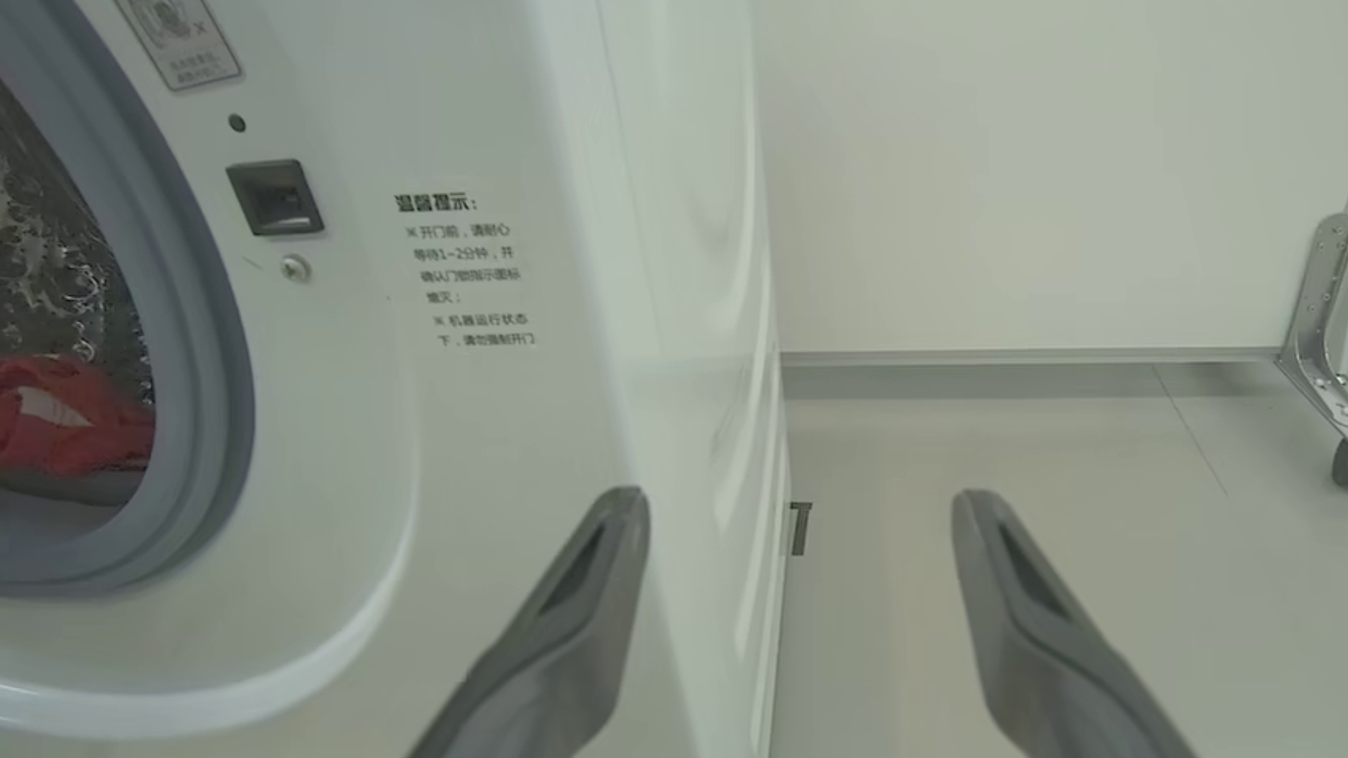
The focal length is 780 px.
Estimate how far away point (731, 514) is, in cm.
42.7
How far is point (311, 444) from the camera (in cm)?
27.3
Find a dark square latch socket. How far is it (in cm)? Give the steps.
Position in the image: (273, 192)
Edge pixels: (262, 163), (289, 234)
Apparent size = sqrt((289 - 262)^2 + (234 - 163)^2) = 76 px
Physical size: about 2.0 cm
Distance = focal length * physical size / apparent size = 780 * 2.0 / 76 = 20.5 cm
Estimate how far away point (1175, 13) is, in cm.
68.4
